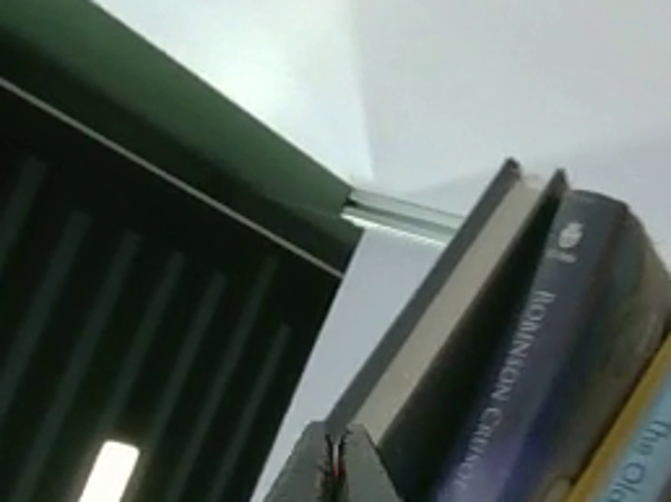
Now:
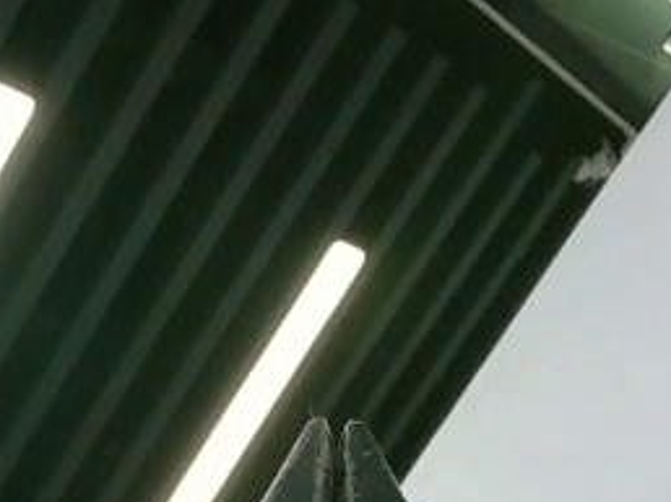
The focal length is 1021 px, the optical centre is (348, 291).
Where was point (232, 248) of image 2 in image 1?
[2, 468]
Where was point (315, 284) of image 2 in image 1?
[93, 488]
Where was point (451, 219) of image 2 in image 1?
[216, 400]
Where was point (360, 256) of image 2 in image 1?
[134, 449]
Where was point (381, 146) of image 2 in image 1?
[134, 343]
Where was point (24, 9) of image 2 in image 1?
out of view
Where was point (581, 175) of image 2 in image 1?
hidden
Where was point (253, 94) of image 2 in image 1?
[0, 314]
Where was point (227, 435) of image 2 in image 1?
out of view
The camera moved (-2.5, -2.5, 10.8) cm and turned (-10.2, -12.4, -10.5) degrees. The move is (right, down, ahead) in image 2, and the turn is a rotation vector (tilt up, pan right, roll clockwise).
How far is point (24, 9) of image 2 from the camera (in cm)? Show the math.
In image 1: out of view, so can't triangulate
Depth: about 163.3 cm
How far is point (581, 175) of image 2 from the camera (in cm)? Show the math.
In image 1: hidden, so can't triangulate
Depth: about 259.9 cm
